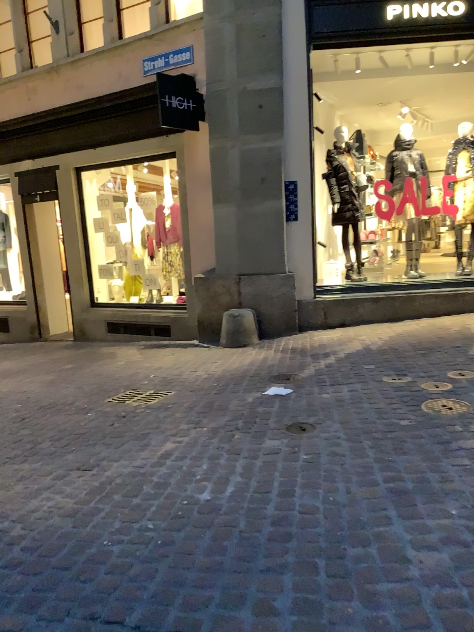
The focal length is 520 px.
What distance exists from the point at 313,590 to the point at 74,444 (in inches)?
80.0

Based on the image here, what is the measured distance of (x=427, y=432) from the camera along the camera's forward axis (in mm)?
2893

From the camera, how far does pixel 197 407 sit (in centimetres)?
381

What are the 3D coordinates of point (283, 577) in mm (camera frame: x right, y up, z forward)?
(162, -909, 1773)

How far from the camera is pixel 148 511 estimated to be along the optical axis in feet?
7.61

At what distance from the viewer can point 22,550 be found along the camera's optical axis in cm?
209

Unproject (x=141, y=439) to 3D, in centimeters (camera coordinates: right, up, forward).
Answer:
(-59, -81, 327)

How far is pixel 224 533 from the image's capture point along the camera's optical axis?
208cm

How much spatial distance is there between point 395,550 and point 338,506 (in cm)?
37

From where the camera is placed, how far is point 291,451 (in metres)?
2.85

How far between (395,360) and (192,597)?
10.3 feet

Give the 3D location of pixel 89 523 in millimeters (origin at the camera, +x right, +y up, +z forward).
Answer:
(-633, -922, 2256)

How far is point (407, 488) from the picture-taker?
229 centimetres

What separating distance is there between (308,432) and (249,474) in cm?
61

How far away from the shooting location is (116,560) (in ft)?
6.41

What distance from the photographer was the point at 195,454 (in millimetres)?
2947
